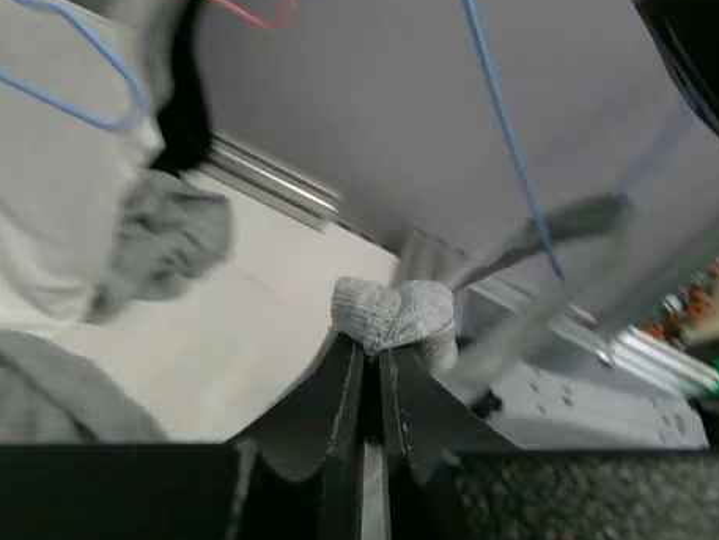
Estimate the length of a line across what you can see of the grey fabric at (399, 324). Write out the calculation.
Real span ≈ 2.7 cm
Edges: (334, 322), (454, 327)
Span in the image = √((454 − 334)² + (327 − 322)²) = 120 px
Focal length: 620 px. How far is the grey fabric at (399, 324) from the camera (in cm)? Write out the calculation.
Depth = focal length × real span ÷ span in the image = 620 × 2.7 ÷ 120 = 13.9 cm
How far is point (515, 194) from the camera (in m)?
0.73
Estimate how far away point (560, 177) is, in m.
0.70
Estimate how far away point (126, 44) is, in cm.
41.5
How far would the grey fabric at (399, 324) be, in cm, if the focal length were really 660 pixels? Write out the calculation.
Depth = focal length × real span ÷ span in the image = 660 × 2.7 ÷ 120 = 14.9 cm
